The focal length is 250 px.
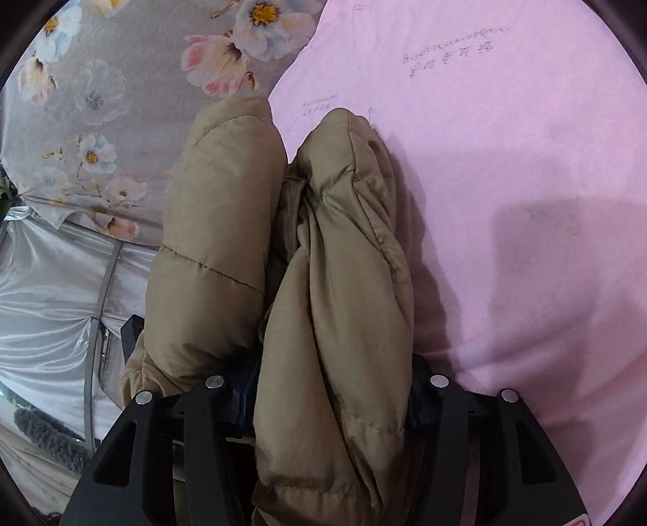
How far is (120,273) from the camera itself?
727 millimetres

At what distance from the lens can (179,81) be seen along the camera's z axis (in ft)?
1.32

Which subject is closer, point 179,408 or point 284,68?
point 179,408

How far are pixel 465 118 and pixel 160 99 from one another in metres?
0.69

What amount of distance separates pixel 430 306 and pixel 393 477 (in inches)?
2.90

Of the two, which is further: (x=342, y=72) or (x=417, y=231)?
(x=342, y=72)

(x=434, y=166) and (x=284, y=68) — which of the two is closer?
(x=434, y=166)

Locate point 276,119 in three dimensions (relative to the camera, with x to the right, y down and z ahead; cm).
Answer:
(-10.2, -32.1, 44.9)

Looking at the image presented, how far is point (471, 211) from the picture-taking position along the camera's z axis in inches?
3.72

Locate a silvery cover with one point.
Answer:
(49,304)

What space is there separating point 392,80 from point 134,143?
74.6 cm

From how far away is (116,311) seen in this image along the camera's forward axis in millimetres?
670

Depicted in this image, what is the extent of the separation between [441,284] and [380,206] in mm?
43

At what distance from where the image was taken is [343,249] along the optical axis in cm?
8.7

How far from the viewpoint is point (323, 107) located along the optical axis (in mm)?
277

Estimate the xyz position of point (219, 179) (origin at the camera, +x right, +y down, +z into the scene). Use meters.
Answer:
(-0.042, -0.037, 0.089)

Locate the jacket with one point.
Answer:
(324, 283)

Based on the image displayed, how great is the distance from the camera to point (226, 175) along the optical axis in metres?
0.09

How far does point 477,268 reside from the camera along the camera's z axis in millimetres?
89
